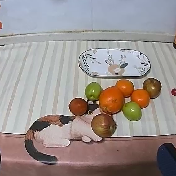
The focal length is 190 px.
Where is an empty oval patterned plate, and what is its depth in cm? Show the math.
Position in the image: (114, 63)
Edges: (77, 62), (151, 64)
Apparent size = √((151 - 77)² + (64 - 62)²) = 74 px
Actual size ≈ 28.5 cm
Depth = focal length × actual size / apparent size = 190 × 28.5 / 74 = 73.2 cm
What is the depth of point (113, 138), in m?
0.532
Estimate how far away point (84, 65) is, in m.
0.715
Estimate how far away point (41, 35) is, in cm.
83.3
